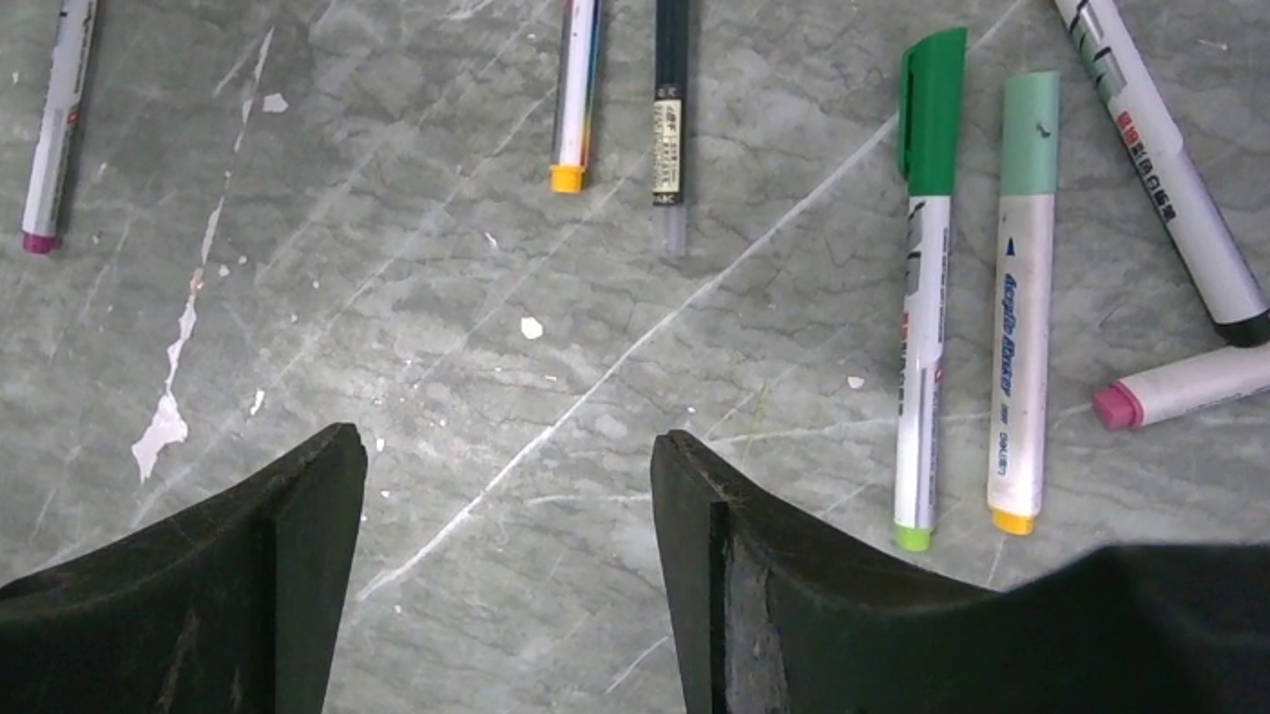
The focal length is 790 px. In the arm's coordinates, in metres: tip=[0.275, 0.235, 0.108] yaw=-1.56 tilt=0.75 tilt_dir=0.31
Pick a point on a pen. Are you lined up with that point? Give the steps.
Pen: pixel (1245, 310)
Spot straight below the gripper: (604, 357)
Error right in the image ≈ 0.162 m
Error up in the image ≈ 0.020 m
Image right, in the arm's axes = (cos(yaw), sin(yaw)) = (cos(-1.56), sin(-1.56)) = (0.011, -1.000)
Image up, in the arm's axes = (-sin(yaw), cos(yaw)) = (1.000, 0.011)
Move = error right × image right + error up × image up = 0.162 × (0.011, -1.000) + 0.020 × (1.000, 0.011) = (0.022, -0.162) m
New position = tip + move = (0.275, 0.235) + (0.022, -0.162) = (0.297, 0.073) m
Length of the move = √(0.022² + (-0.162)²) = 0.163 m
Lined up (within 0.02 m)? 0.163 ≥ 0.02, so no
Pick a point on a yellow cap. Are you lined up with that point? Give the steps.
Yellow cap: pixel (564, 171)
Spot straight below the gripper: (604, 357)
Error right in the image ≈ -0.010 m
Error up in the image ≈ 0.056 m
Image right, in the arm's axes = (cos(yaw), sin(yaw)) = (cos(-1.56), sin(-1.56)) = (0.011, -1.000)
Image up, in the arm's axes = (-sin(yaw), cos(yaw)) = (1.000, 0.011)
Move = error right × image right + error up × image up = -0.010 × (0.011, -1.000) + 0.056 × (1.000, 0.011) = (0.056, 0.011) m
New position = tip + move = (0.275, 0.235) + (0.056, 0.011) = (0.331, 0.246) m
Length of the move = √(0.056² + 0.011²) = 0.057 m
Lined up (within 0.02 m)? 0.057 ≥ 0.02, so no
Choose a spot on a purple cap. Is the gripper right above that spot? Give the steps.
Purple cap: pixel (1118, 406)
Spot straight below the gripper: (604, 357)
Error right in the image ≈ 0.138 m
Error up in the image ≈ -0.005 m
Image right, in the arm's axes = (cos(yaw), sin(yaw)) = (cos(-1.56), sin(-1.56)) = (0.011, -1.000)
Image up, in the arm's axes = (-sin(yaw), cos(yaw)) = (1.000, 0.011)
Move = error right × image right + error up × image up = 0.138 × (0.011, -1.000) + (-0.005) × (1.000, 0.011) = (-0.003, -0.138) m
New position = tip + move = (0.275, 0.235) + (-0.003, -0.138) = (0.272, 0.097) m
Length of the move = √((-0.003)² + (-0.138)²) = 0.138 m
Lined up (within 0.02 m)? 0.138 ≥ 0.02, so no
